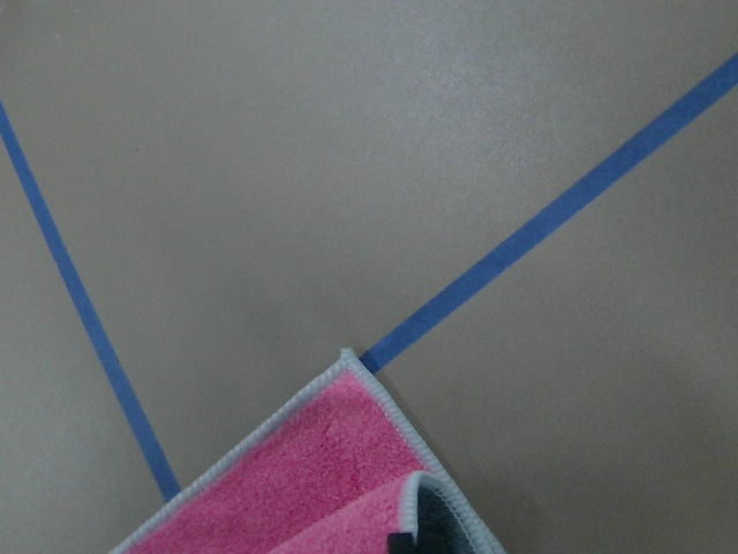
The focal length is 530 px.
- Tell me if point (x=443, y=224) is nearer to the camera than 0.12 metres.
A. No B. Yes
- A
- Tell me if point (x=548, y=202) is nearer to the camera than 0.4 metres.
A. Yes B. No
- A
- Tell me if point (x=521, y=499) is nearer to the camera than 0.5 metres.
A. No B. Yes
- B
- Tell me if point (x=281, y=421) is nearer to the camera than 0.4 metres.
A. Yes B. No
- A
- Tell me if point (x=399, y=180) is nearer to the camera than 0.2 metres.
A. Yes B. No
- B
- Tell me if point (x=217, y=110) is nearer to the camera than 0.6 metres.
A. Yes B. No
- A
